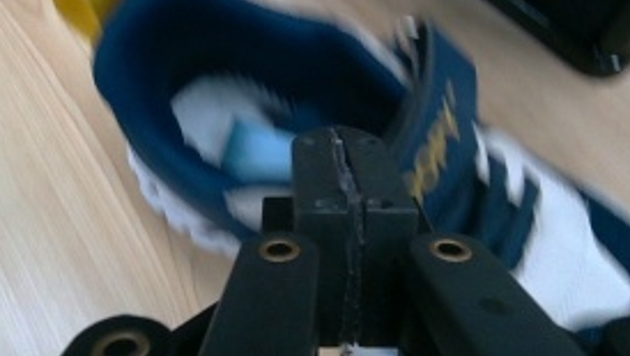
Q: Report the depth value at pixel <5, 269>. Measure in cm.
A: 21.6 centimetres
Q: between pixel <65, 221> and pixel <392, 235> which is further from camera
A: pixel <65, 221>
Q: Tell me how far it is between pixel <392, 235> and pixel <26, 306>. Measure in cm.
A: 19.3 centimetres
Q: Give me the range from the camera to pixel <109, 148>. Measure in cm.
A: 23.3 centimetres
Q: What depth does the camera see pixel <26, 306> at (cm)?
A: 21.0 centimetres
Q: If I'm looking through this camera, how far away is pixel <617, 99> (cm)?
A: 22.5 centimetres
Q: For this image, determine the depth of pixel <525, 132>. Measure in cm.
A: 22.3 centimetres
